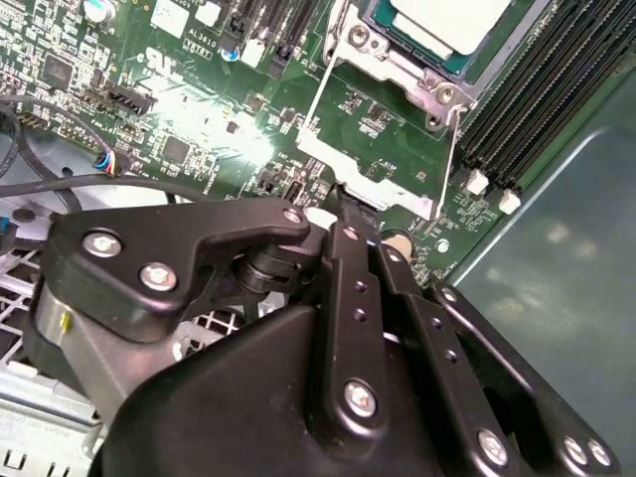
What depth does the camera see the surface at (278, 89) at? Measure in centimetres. 17.8 centimetres.
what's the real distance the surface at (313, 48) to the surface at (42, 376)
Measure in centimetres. Looks like 17.8 centimetres.
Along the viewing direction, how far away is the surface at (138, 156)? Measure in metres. Maybe 0.193 metres.
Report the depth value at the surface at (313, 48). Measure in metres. 0.169 metres, roughly.
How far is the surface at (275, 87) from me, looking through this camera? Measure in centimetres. 17.7 centimetres.
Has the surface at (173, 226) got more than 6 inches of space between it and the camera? No.
